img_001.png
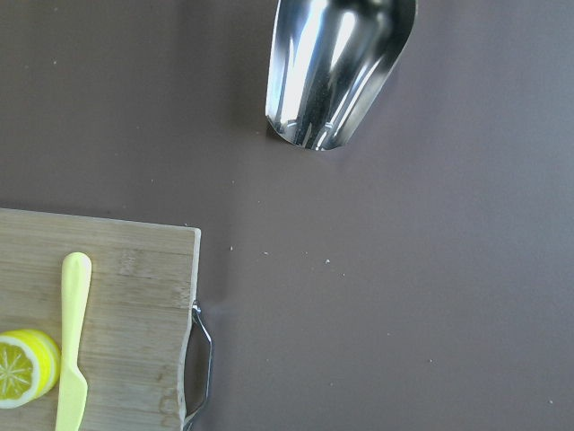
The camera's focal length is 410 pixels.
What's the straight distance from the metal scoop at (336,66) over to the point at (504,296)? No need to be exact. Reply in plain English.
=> My estimate is 0.23 meters.
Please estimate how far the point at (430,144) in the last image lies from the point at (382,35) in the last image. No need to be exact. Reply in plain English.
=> It comes to 0.09 meters.
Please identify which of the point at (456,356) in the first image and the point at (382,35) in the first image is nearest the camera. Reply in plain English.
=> The point at (382,35) in the first image.
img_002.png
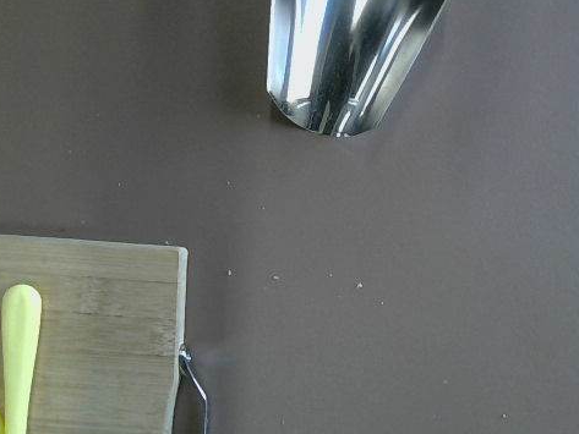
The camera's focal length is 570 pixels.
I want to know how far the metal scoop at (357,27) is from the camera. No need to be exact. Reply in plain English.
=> Depth: 0.32 meters.
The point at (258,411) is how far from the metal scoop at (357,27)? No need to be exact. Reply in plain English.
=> Estimated: 0.24 meters.
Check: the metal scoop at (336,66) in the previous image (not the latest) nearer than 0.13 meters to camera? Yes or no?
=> no
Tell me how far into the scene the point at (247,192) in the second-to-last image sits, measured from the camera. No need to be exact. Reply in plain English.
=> Approximately 0.34 meters.
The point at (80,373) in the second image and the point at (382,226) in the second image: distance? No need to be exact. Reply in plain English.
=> approx 0.20 meters
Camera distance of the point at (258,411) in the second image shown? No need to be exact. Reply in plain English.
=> Close to 0.36 meters.
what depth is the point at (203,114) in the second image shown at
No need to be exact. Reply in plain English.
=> 0.35 meters.
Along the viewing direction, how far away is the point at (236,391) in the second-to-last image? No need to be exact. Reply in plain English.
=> I'd estimate 0.35 meters.
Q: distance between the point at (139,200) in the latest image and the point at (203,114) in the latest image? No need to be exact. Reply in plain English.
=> The distance is about 0.07 meters.
